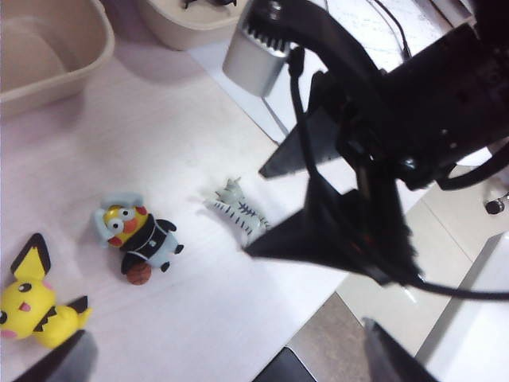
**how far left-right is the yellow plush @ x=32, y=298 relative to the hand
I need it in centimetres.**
Left: 11.8 cm

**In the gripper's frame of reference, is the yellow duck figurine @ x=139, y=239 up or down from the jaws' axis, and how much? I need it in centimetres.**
Down: 6.3 cm

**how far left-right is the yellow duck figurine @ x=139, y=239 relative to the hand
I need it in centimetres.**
Left: 7.2 cm

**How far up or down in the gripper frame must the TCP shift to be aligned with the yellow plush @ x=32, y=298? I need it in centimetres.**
Down: 7.0 cm

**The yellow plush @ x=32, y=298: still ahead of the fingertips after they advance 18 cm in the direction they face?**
No

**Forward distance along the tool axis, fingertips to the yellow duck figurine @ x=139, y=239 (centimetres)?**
Approx. 12.7 cm

